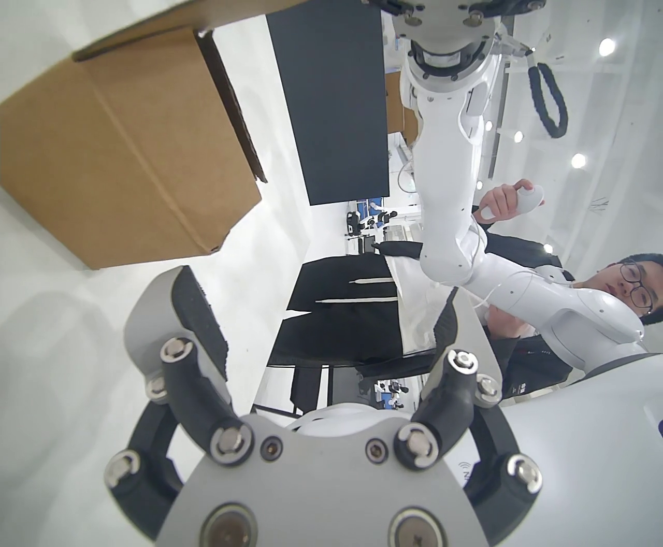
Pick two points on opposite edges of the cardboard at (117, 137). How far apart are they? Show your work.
True span ≈ 7.6 cm
Edges: (84, 61), (170, 258)
Span in pixels = √((170 − 84)² + (258 − 61)²) = 215 px
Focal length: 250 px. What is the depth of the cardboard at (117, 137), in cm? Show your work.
Depth = focal length × true span ÷ span in pixels = 250 × 7.6 ÷ 215 = 8.8 cm
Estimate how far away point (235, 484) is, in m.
0.053
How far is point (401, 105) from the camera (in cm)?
93.8
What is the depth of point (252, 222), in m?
0.323
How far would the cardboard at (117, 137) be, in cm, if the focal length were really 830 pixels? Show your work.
Depth = focal length × true span ÷ span in pixels = 830 × 7.6 ÷ 215 = 29.3 cm
